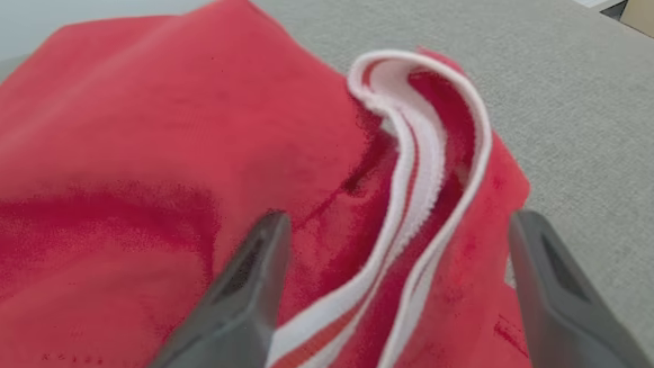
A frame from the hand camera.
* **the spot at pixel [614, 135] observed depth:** 308 millimetres
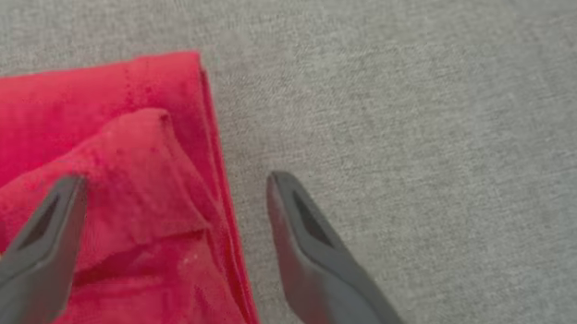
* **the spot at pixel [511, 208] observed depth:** 145 millimetres
